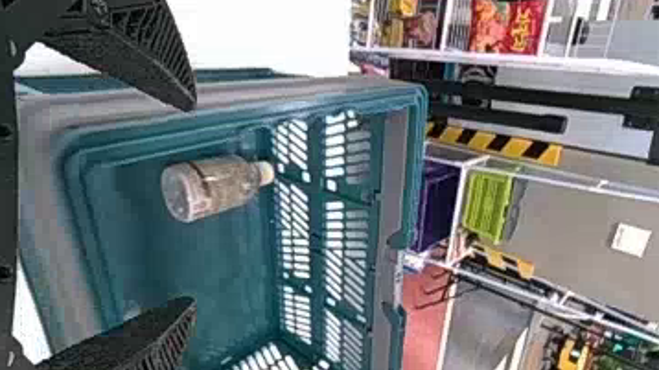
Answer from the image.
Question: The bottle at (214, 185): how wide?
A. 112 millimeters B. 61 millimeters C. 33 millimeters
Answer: B

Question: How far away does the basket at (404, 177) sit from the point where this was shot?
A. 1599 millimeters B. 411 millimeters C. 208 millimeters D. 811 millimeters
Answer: B

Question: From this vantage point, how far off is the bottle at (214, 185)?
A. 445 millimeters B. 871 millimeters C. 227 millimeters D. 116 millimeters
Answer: A

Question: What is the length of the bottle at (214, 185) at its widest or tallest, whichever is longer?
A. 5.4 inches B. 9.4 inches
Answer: A

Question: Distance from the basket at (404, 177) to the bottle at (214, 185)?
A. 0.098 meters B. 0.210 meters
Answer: B

